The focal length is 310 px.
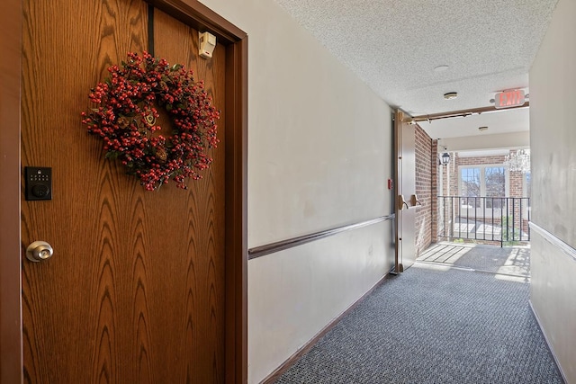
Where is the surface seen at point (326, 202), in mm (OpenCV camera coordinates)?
(305, 86, 2475)

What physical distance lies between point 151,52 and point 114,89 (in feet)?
1.01

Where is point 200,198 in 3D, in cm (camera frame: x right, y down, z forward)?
(-42, 3, 150)

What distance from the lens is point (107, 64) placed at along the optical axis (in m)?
1.14

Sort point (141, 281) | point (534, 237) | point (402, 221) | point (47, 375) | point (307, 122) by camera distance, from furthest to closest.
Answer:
point (402, 221), point (534, 237), point (307, 122), point (141, 281), point (47, 375)

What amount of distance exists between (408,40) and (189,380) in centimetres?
261

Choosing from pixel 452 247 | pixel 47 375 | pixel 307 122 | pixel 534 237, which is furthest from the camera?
pixel 452 247

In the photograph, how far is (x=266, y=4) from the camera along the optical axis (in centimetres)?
182

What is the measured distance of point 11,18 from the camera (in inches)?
33.9

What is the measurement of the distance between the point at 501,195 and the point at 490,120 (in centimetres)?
537

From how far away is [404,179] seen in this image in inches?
170

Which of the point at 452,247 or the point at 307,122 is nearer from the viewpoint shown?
the point at 307,122

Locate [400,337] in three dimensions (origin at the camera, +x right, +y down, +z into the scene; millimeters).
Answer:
(861, 1111, 2367)

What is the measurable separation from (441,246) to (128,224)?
6.18 metres

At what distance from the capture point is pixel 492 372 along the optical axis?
192 cm

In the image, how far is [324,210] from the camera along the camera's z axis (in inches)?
96.4

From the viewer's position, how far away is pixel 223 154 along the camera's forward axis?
1.62 metres

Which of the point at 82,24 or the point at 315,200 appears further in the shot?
the point at 315,200

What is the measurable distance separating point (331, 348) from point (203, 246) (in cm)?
132

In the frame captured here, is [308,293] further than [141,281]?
Yes

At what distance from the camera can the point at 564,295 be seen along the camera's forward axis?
1810mm

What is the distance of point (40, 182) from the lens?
0.97 meters

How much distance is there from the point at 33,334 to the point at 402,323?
2504mm
